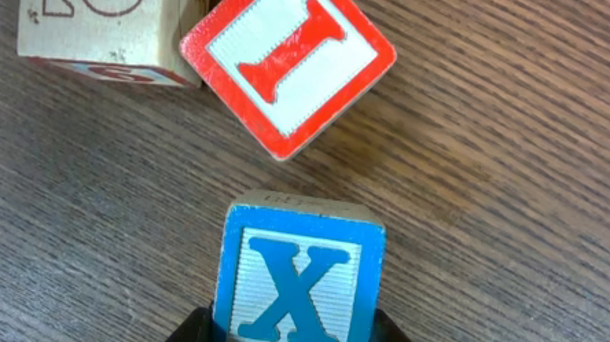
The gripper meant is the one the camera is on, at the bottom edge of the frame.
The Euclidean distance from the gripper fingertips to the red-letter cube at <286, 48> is 0.06 m.
